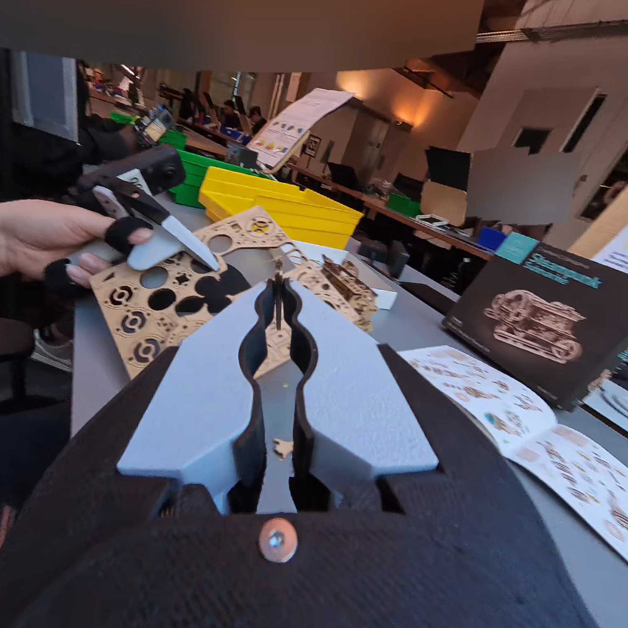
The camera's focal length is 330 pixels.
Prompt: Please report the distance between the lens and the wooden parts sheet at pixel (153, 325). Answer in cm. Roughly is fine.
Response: 26 cm

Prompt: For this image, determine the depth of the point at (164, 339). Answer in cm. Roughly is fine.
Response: 25 cm

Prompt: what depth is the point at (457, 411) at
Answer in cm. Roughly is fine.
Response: 8 cm

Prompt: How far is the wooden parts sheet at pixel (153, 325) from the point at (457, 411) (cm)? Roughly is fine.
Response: 24 cm

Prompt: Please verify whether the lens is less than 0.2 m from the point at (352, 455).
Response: Yes

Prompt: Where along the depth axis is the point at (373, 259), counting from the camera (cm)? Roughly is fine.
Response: 85 cm

